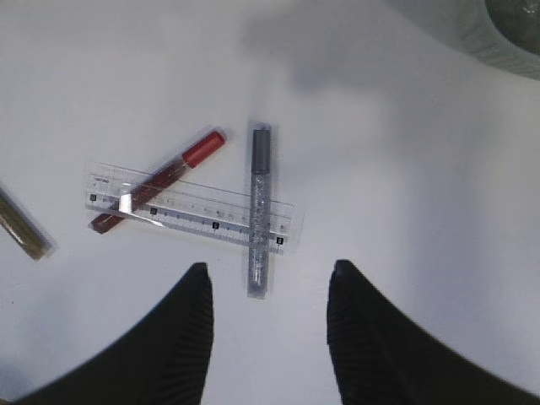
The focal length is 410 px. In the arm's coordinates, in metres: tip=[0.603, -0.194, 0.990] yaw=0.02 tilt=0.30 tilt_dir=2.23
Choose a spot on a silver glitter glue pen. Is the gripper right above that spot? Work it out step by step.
Silver glitter glue pen: pixel (261, 181)
Going straight down, the gripper lands at: (310, 173)
Gap right in the picture: about -0.035 m
Gap up in the picture: about -0.005 m
Picture right, in the arm's axes = (cos(yaw), sin(yaw)) = (cos(0.02), sin(0.02)) = (1.000, 0.020)
Picture up, in the arm's axes = (-sin(yaw), cos(yaw)) = (-0.020, 1.000)
Move = gap right * picture right + gap up * picture up = -0.035 * (1.000, 0.020) + (-0.005) * (-0.020, 1.000) = (-0.035, -0.006) m
Goal = tip + move = (0.603, -0.194) + (-0.035, -0.006) = (0.568, -0.200) m
Length of the move = sqrt((-0.035)^2 + (-0.006)^2) = 0.036 m
Lined up (within 0.02 m)? 0.036 >= 0.02, so no
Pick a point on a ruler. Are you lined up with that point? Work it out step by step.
Ruler: pixel (213, 213)
Going straight down, the gripper lands at: (310, 173)
Gap right in the picture: about -0.073 m
Gap up in the picture: about -0.030 m
Picture right, in the arm's axes = (cos(yaw), sin(yaw)) = (cos(0.02), sin(0.02)) = (1.000, 0.020)
Picture up, in the arm's axes = (-sin(yaw), cos(yaw)) = (-0.020, 1.000)
Move = gap right * picture right + gap up * picture up = -0.073 * (1.000, 0.020) + (-0.030) * (-0.020, 1.000) = (-0.072, -0.031) m
Goal = tip + move = (0.603, -0.194) + (-0.072, -0.031) = (0.531, -0.225) m
Length of the move = sqrt((-0.072)^2 + (-0.031)^2) = 0.078 m
Lined up (within 0.02 m)? 0.078 >= 0.02, so no
